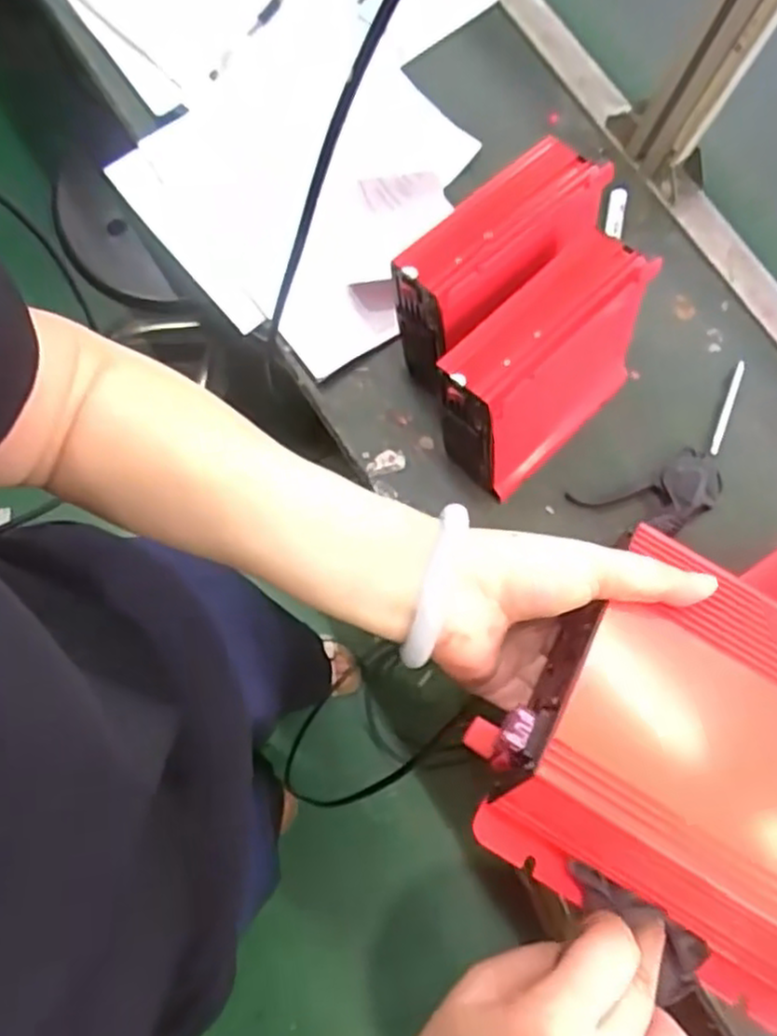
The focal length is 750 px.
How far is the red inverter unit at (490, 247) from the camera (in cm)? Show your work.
Edges: (407, 368), (612, 163)
Actual size ≈ 24.4 cm
Apparent size = √((612 − 407)² + (368 − 163)²) = 290 px
Depth = focal length × actual size ÷ apparent size = 750 × 24.4 ÷ 290 = 63.1 cm
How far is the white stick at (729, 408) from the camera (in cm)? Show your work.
Edges: (742, 360), (711, 456)
Actual size ≈ 9.1 cm
Apparent size = √((742 − 711)² + (456 − 360)²) = 101 px
Depth = focal length × actual size ÷ apparent size = 750 × 9.1 ÷ 101 = 67.6 cm
